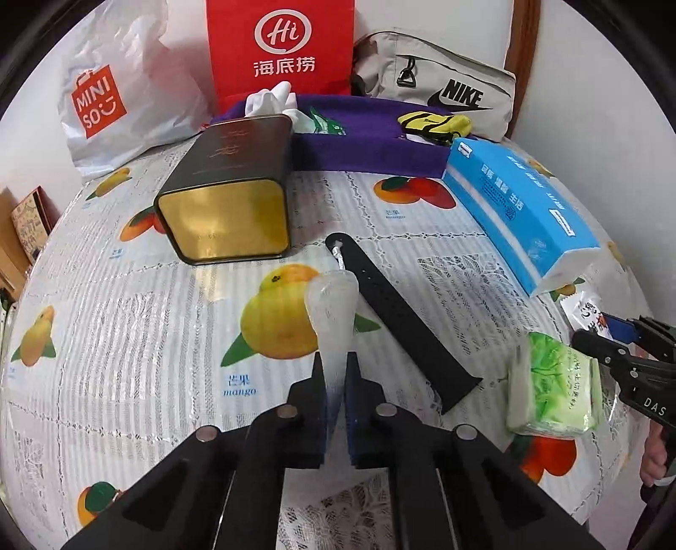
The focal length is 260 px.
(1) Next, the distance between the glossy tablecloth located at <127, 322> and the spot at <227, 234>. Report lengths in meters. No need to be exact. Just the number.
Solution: 0.09
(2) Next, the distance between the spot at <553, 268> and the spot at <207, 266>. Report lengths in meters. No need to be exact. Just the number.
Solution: 0.24
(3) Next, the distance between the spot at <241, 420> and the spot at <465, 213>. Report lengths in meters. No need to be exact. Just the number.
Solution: 0.24
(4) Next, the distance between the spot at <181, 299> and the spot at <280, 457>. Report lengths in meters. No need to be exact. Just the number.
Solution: 0.12
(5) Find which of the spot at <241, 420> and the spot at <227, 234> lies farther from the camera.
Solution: spot at <227, 234>
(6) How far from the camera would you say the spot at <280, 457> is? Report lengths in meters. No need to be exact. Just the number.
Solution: 0.06
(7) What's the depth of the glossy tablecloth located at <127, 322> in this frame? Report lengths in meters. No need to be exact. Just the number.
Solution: 0.13
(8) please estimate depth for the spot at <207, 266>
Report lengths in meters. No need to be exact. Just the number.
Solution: 0.16
